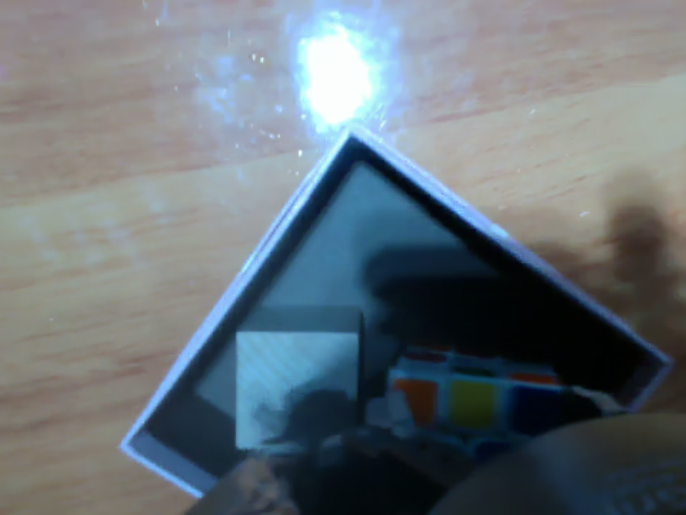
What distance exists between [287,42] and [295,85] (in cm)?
1.9

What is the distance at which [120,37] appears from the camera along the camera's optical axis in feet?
0.96

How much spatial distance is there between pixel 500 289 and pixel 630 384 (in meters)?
0.08

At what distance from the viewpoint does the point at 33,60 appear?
11.65 inches

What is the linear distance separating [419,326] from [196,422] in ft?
0.36

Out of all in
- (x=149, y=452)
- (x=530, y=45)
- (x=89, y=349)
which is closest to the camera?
(x=149, y=452)

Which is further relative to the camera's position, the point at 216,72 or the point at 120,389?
the point at 120,389

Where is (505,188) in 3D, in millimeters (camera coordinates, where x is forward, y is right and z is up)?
(301, 76, 33)

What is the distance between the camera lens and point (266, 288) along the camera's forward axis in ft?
1.00

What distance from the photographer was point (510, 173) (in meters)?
0.30

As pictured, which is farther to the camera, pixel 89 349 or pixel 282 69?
pixel 89 349

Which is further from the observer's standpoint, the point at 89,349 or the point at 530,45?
the point at 89,349

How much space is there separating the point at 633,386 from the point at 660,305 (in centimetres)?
8.3

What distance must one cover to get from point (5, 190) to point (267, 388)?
157 mm

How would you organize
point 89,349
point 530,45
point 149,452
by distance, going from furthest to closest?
1. point 89,349
2. point 530,45
3. point 149,452

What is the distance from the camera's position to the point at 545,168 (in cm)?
29.9

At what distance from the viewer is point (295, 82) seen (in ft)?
0.97

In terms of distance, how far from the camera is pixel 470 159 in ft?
0.98

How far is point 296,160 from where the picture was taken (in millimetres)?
301

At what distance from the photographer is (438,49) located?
0.956 feet

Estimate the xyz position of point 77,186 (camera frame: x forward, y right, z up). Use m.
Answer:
(0.305, -0.122, 0.032)

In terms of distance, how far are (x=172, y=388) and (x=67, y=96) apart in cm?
14.4

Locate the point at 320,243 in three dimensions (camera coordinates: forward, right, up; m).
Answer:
(0.303, -0.010, 0.006)
